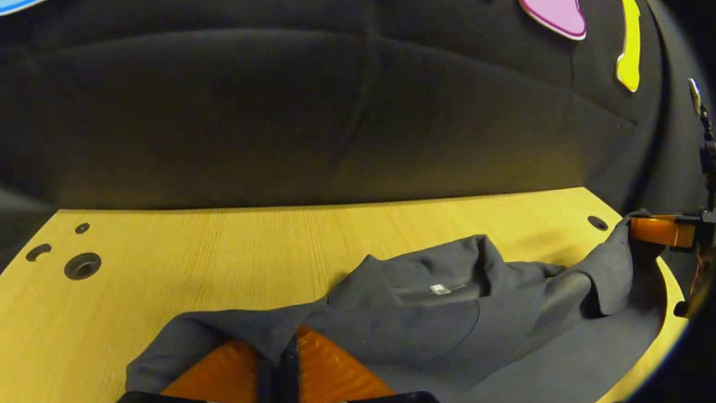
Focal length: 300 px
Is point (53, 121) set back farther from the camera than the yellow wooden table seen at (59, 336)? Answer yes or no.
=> yes
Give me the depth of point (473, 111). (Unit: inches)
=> 12.5 inches
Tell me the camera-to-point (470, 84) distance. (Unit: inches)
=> 11.3 inches
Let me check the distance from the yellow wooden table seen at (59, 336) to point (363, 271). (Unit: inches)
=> 12.7 inches
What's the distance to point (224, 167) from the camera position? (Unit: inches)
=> 12.0 inches
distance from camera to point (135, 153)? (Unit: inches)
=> 9.9 inches
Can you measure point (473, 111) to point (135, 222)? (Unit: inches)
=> 18.2 inches
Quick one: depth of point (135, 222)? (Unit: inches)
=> 12.4 inches
